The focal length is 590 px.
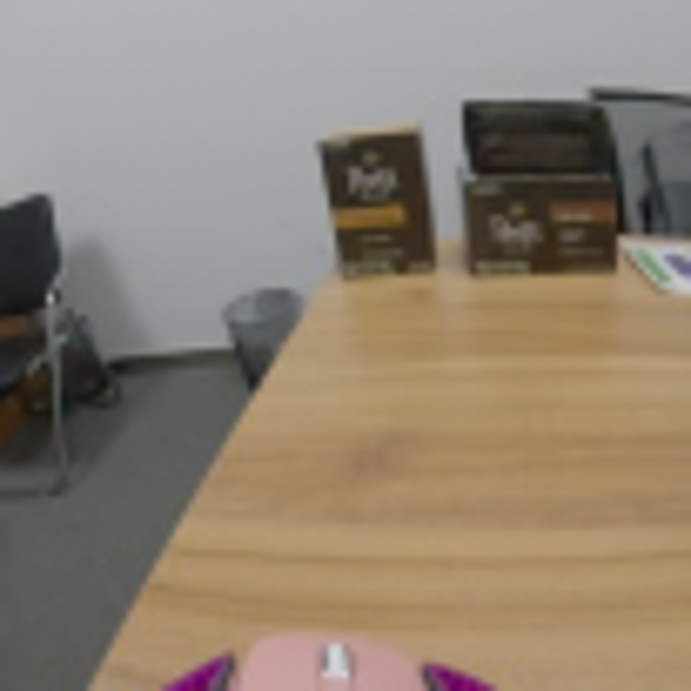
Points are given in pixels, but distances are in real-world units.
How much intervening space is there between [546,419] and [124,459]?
1646 millimetres

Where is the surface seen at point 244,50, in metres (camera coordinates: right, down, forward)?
(-0.295, -0.937, 1.651)

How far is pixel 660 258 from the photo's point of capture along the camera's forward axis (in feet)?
1.87

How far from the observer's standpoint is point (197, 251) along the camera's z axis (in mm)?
2004

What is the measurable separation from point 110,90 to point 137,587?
5.170 feet

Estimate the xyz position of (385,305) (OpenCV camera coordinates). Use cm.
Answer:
(3.7, -3.8, 54.1)

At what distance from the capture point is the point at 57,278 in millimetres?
1738

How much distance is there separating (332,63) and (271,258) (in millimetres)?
689

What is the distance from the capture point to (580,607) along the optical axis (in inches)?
8.78

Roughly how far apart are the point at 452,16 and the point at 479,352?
1.46 meters

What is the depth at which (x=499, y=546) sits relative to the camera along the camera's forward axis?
263mm

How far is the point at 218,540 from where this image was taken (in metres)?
0.30

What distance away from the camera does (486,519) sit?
0.28 m

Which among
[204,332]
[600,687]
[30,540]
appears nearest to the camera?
[600,687]

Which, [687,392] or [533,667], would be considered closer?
[533,667]

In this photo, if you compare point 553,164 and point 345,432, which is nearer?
point 345,432

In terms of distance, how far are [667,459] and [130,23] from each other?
1.97 m

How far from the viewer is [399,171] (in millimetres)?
550

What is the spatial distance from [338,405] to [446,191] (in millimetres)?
1493

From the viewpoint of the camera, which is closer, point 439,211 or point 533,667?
point 533,667

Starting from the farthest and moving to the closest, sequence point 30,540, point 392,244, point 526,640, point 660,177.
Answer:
point 30,540 → point 660,177 → point 392,244 → point 526,640

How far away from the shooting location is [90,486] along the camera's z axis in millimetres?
1643

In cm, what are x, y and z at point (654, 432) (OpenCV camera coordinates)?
(18.8, 4.6, 32.0)
